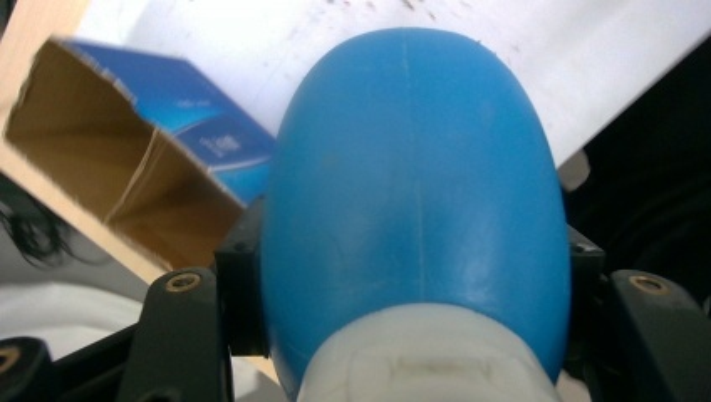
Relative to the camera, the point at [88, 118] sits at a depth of 0.33 m.
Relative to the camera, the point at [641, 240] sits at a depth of 0.47 m.
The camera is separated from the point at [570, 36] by 0.35 m.
